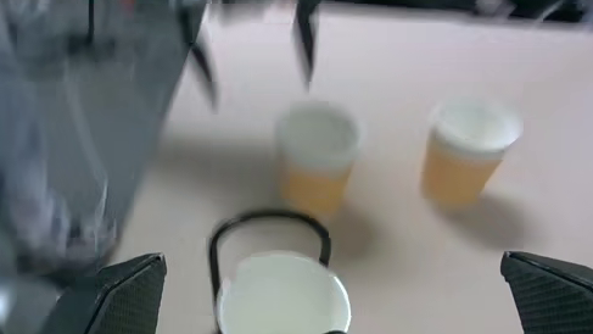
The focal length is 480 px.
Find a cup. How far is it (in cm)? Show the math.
Location: (475, 132)
Opposite edges: (427, 196), (490, 103)
Apparent size = sqrt((490 - 427)**2 + (196 - 103)**2) = 112 px
Real size ~ 10.1 cm
Distance = focal length * real size / apparent size = 480 * 10.1 / 112 = 43.3 cm
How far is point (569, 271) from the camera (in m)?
0.084
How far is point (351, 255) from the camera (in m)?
0.403
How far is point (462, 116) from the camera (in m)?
0.442
